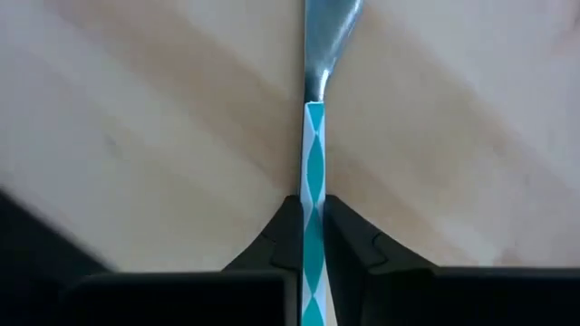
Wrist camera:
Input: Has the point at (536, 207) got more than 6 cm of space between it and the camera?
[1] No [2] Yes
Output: 2
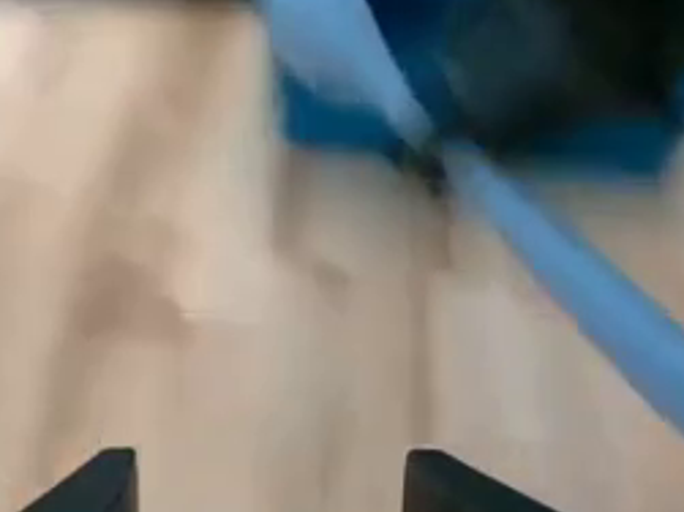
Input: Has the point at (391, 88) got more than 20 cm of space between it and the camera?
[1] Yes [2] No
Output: 1
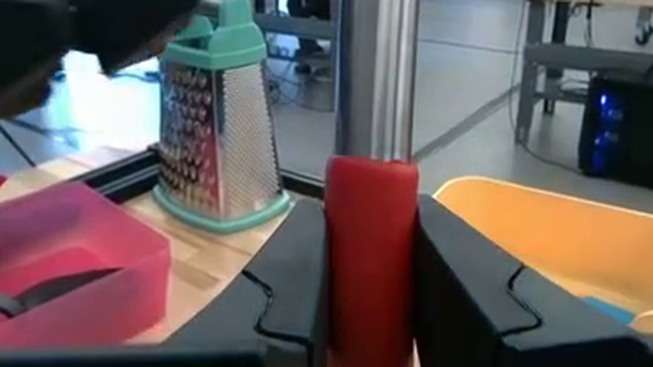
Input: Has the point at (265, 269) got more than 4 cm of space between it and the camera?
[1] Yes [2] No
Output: 1
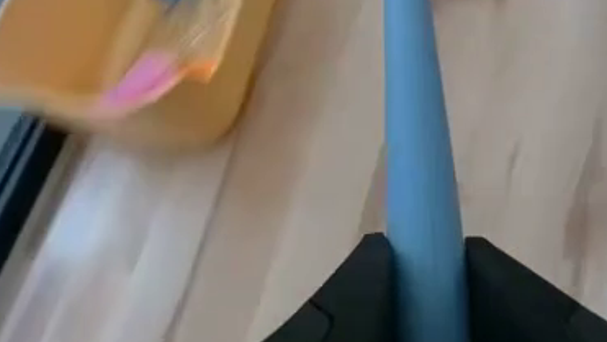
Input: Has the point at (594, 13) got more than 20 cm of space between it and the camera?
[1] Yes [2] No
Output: 1
